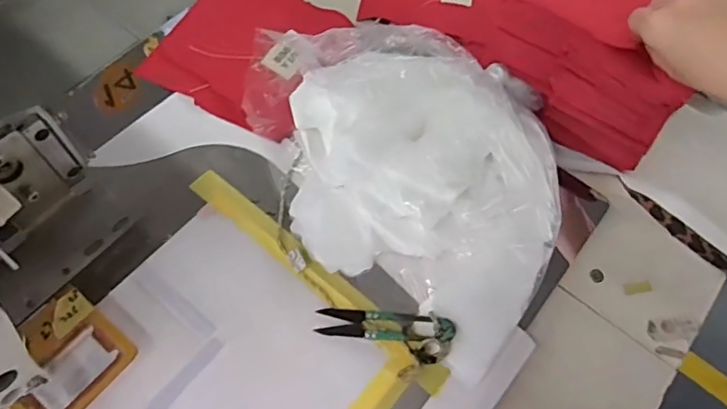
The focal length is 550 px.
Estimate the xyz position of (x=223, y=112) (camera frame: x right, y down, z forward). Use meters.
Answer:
(-0.130, -0.085, 0.510)

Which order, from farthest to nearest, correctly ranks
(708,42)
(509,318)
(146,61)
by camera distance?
1. (146,61)
2. (509,318)
3. (708,42)

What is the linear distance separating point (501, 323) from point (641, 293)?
0.139m

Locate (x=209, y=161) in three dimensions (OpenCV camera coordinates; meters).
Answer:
(-0.138, -0.038, 0.490)

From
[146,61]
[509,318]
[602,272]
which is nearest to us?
[509,318]

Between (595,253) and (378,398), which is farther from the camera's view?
(595,253)

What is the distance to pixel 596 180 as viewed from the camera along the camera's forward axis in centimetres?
50.5

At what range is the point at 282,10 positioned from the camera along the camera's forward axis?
574 millimetres

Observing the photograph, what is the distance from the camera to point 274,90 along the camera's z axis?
0.490 metres

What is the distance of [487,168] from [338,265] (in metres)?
0.148

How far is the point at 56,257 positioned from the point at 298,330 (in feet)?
0.642

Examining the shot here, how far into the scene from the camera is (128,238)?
1.488 ft

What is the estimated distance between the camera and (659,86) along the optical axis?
1.443ft

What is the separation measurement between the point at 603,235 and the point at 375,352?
0.784 ft

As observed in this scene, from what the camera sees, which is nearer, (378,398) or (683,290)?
(378,398)

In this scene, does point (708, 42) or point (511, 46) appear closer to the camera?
point (708, 42)

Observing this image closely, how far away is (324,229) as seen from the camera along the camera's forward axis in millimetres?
458

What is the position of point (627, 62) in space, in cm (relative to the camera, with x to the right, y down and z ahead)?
(21.7, -11.6, 44.9)

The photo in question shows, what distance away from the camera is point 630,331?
1.503 feet

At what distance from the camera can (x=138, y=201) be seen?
0.462 m

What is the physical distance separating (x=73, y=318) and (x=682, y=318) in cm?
49.0

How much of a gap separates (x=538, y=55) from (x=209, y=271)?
13.50 inches

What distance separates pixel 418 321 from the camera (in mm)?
427
